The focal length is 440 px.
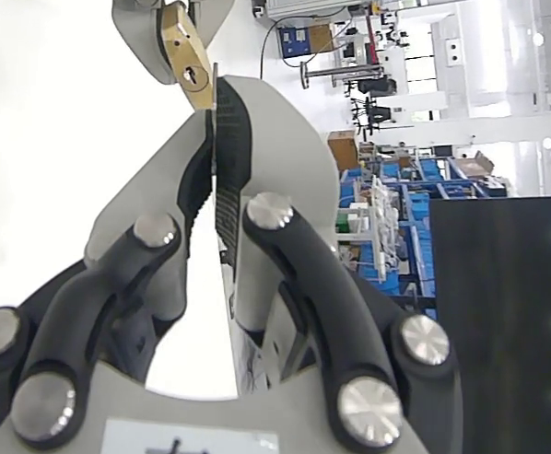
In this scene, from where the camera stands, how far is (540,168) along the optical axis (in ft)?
24.15

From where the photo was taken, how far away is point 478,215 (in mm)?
2146

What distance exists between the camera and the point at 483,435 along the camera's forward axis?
2476 mm

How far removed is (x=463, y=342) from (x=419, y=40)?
553.1 cm

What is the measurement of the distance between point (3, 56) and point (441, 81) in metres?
7.34

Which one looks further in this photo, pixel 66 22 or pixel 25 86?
pixel 66 22

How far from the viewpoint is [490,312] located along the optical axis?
2283 mm

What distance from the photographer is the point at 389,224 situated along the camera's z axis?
3.32 metres

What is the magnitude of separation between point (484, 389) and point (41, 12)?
2.57 meters

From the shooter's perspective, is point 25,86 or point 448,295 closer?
point 25,86

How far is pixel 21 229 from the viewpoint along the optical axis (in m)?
0.25

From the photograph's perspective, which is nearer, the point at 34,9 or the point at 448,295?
the point at 34,9

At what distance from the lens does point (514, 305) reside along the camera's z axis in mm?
2246

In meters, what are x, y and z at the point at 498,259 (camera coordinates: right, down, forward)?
(0.968, 0.124, 2.192)

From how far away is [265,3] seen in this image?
3087mm

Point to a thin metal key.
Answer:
(216, 74)

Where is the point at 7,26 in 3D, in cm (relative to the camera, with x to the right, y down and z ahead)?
(-15.7, -11.5, 22.1)

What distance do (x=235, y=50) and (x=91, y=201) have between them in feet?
8.75
